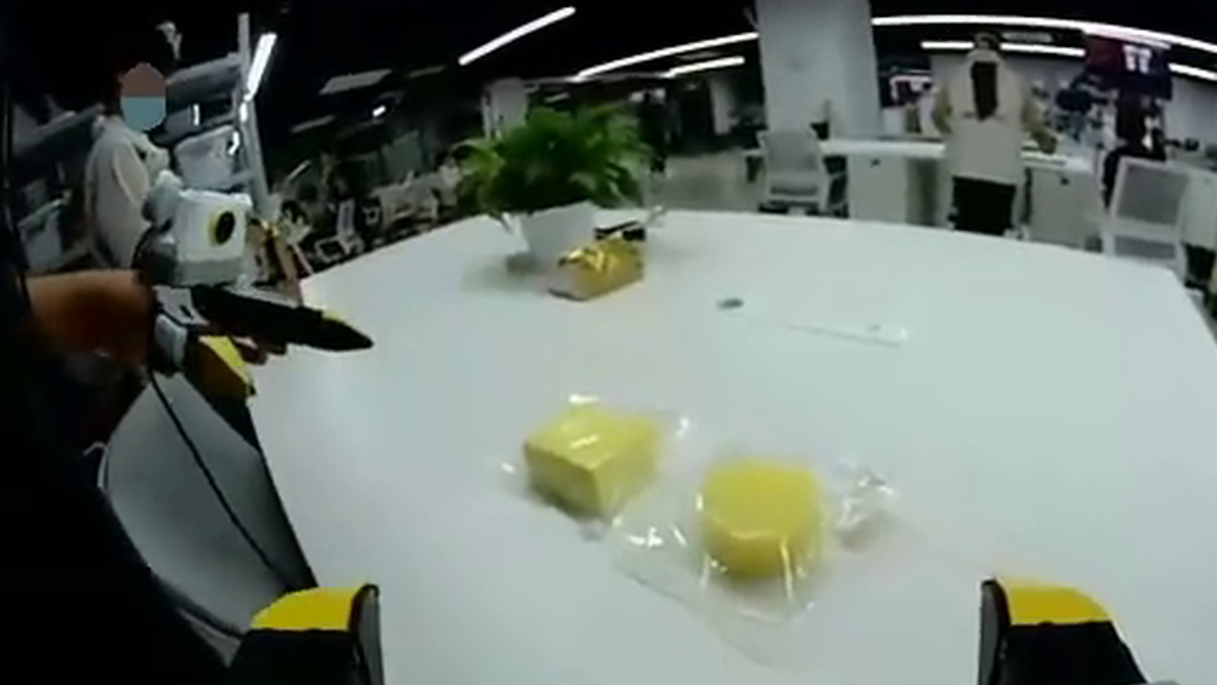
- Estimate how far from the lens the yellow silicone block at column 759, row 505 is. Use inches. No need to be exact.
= 12
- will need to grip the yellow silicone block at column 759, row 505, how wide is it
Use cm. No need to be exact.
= 7
